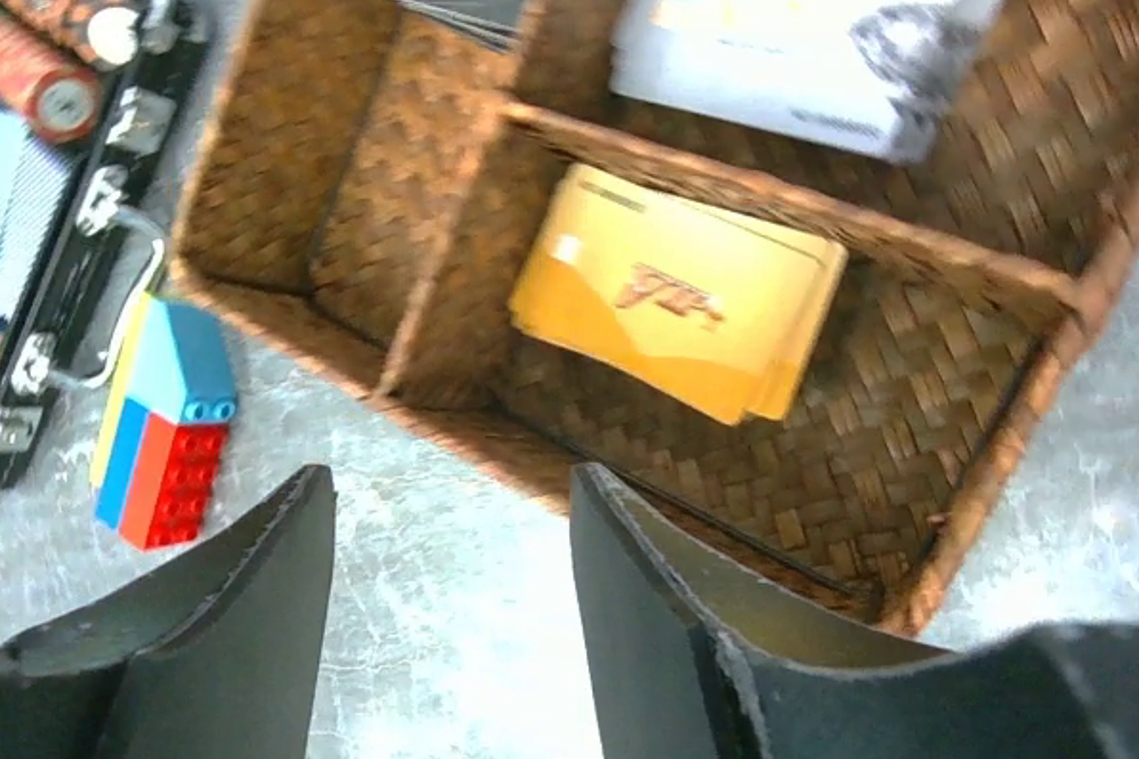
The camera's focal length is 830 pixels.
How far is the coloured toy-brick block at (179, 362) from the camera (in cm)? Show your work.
Actual size ≈ 4.4 cm
Edge pixels: (136, 352), (232, 375)
Size in pixels = √((232 - 136)² + (375 - 352)²) = 99 px
Distance from the camera = focal length × actual size / size in pixels = 830 × 4.4 / 99 = 36.9 cm
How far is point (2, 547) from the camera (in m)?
0.489
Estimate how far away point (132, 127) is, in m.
0.385
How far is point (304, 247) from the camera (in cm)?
35.4
